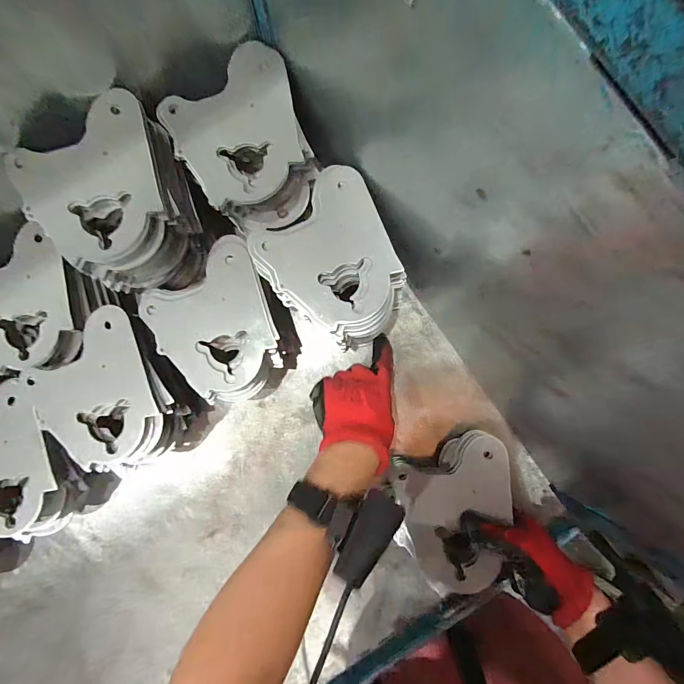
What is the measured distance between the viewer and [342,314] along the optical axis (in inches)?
14.36

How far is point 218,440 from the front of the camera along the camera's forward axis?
1.543ft

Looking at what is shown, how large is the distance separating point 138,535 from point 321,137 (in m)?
0.525

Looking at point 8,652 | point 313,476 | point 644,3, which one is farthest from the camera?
point 8,652

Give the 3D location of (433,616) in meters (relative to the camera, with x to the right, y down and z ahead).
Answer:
(0.112, 0.336, 0.449)

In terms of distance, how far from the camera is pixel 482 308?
0.457 meters

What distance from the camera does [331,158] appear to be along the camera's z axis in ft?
1.328

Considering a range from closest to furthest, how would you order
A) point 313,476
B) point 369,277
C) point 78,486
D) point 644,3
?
point 644,3 → point 313,476 → point 369,277 → point 78,486

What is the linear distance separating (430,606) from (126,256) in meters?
0.520

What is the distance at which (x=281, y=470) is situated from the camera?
18.36 inches

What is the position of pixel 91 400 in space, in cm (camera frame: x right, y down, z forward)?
(-26.0, 6.0, 38.1)

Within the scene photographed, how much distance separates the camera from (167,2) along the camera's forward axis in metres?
0.326

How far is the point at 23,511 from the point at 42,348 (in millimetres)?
177

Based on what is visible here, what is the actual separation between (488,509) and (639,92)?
1.263 feet

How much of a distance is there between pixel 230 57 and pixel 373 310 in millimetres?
287

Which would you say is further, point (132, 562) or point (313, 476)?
point (132, 562)

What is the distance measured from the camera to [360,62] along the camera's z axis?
0.342 meters

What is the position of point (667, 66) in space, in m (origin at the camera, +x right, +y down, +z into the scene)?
(0.092, -0.078, 0.103)

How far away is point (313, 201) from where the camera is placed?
385 millimetres

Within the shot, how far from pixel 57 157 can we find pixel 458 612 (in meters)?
0.643

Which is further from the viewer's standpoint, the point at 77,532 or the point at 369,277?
the point at 77,532

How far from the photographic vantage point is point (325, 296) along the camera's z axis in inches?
14.44

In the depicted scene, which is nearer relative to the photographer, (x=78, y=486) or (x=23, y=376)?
(x=23, y=376)
